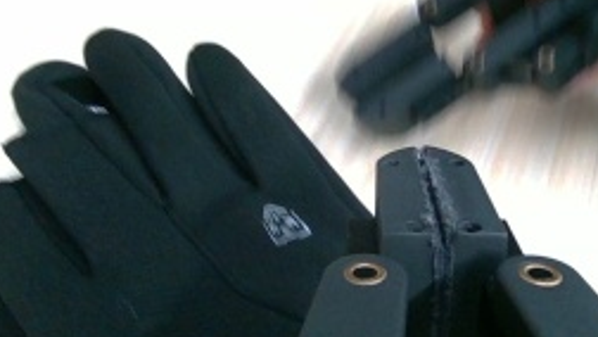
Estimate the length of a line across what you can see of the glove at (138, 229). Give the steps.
True size ≈ 10.8 cm
Endpoints: (16, 317), (290, 122)
Apparent size = √((290 − 16)² + (317 − 122)²) = 336 px
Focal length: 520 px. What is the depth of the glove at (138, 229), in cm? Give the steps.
Distance from the camera = focal length × true size / apparent size = 520 × 10.8 / 336 = 16.7 cm
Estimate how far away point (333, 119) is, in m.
0.222
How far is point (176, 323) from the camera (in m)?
0.153
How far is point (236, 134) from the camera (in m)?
0.195
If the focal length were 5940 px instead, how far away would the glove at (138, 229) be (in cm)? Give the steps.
Distance from the camera = focal length × true size / apparent size = 5940 × 10.8 / 336 = 190.9 cm
